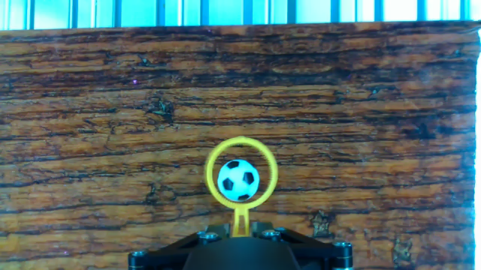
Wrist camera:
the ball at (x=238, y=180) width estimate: 3 cm
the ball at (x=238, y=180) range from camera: 27 cm
